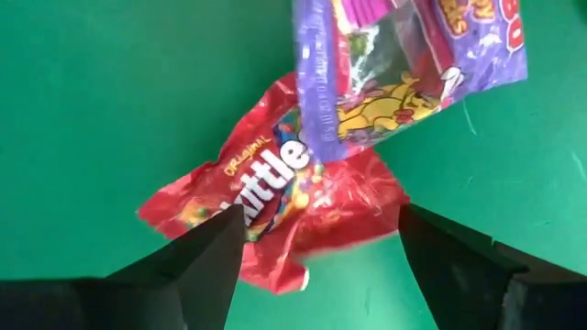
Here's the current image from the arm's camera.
How much further along its pointing direction must the tool tip go to reach the level of the purple candy bag at [403, 63]? Reply in plain English.
=> Around 0.2 inches forward.
How do I reposition the tool tip sideways and up or down so it's aimed at the purple candy bag at [403, 63]? Reply in plain English.
=> Jog 0.9 inches right and 2.1 inches up.
